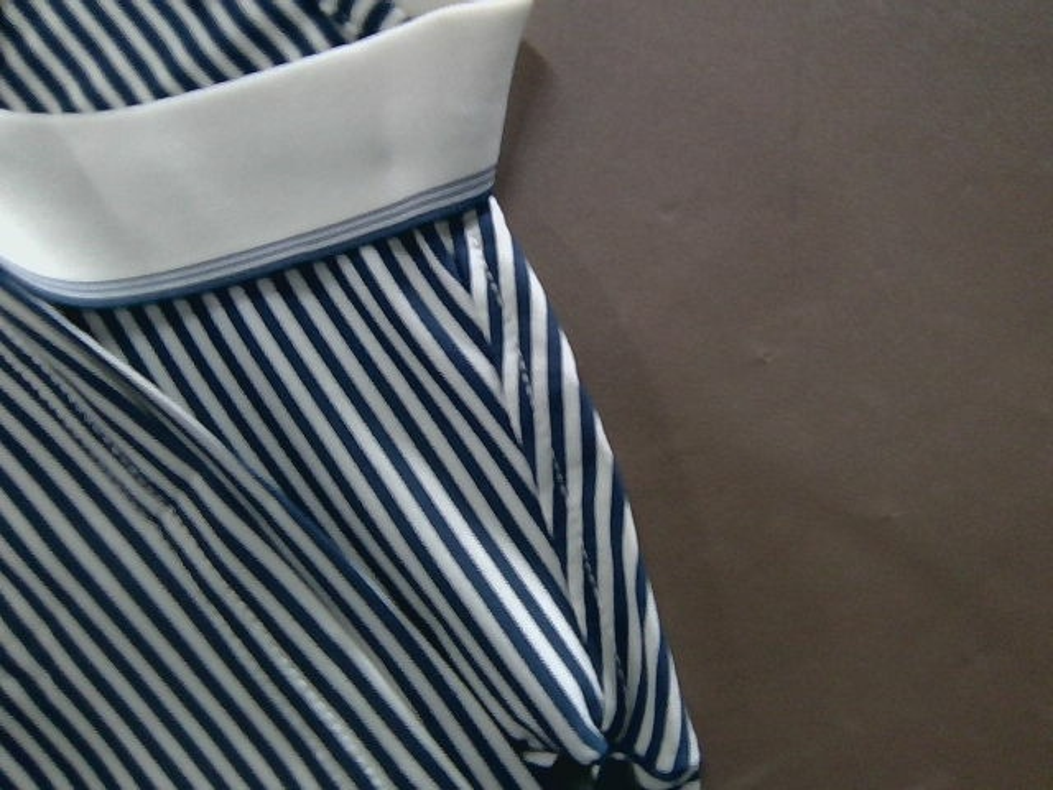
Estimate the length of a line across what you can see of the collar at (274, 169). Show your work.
Real size ≈ 4.0 cm
Opposite edges: (249, 75), (300, 261)
Size in the image = √((300 - 249)² + (261 - 75)²) = 193 px
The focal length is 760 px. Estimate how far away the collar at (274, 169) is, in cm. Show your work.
Depth = focal length × real size / size in the image = 760 × 4.0 / 193 = 15.8 cm
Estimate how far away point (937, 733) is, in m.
0.145
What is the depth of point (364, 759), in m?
0.150
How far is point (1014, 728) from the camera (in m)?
0.144
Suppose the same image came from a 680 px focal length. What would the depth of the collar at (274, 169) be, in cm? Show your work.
Depth = focal length × real size / size in the image = 680 × 4.0 / 193 = 14.1 cm
